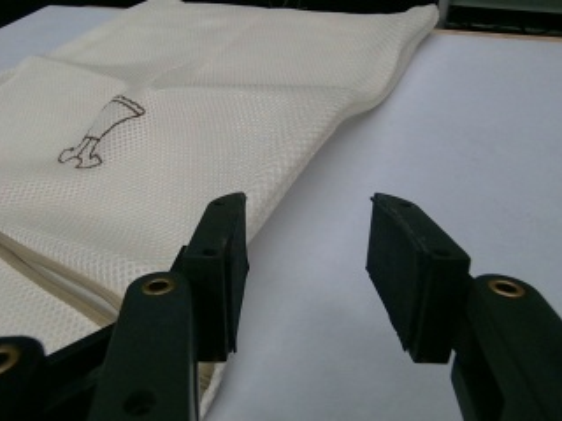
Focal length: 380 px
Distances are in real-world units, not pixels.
The vector from point (162, 74) to point (422, 158) has a length of 0.248 meters.
The photo places point (27, 158) at a depth of 0.291 meters.
Point (162, 74) appears at a camera distance of 0.356 meters.
The depth at the bag located at (167, 114) is 0.294 meters.
Relative to the camera, point (206, 25) sits at a depth of 0.431 meters.
